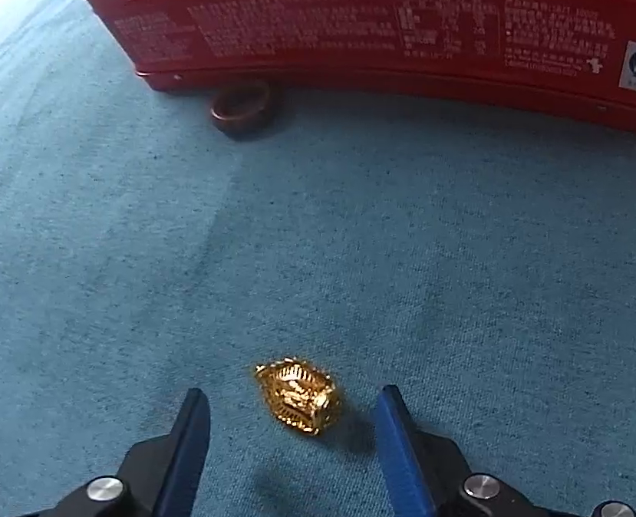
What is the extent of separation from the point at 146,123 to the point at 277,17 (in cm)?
8.7

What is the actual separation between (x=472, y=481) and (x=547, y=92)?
0.126m

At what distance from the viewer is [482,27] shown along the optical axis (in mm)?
129

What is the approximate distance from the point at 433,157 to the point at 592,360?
0.270 feet

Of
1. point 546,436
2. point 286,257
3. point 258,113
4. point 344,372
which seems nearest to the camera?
point 546,436

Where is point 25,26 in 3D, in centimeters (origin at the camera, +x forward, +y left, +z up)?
(34.9, 27.6, 22.8)

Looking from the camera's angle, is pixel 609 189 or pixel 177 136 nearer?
pixel 609 189

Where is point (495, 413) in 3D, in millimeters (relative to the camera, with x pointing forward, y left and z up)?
(114, -47, -40)

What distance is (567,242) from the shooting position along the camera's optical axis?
0.418 ft

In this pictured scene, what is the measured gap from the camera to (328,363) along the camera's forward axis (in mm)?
132

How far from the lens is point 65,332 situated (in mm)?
162

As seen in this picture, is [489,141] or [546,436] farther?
[489,141]

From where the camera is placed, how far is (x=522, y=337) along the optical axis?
0.394ft

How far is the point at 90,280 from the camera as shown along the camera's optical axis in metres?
0.170

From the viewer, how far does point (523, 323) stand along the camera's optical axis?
12.1 cm

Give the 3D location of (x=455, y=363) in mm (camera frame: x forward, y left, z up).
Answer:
(123, -38, -28)

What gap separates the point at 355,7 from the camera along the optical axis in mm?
138

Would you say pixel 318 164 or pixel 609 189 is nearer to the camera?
pixel 609 189

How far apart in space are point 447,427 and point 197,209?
0.376ft

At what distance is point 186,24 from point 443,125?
108 millimetres

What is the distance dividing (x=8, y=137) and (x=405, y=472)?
11.46 inches

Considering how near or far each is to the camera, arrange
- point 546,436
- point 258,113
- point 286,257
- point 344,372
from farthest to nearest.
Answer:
1. point 258,113
2. point 286,257
3. point 344,372
4. point 546,436

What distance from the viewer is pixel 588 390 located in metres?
0.108
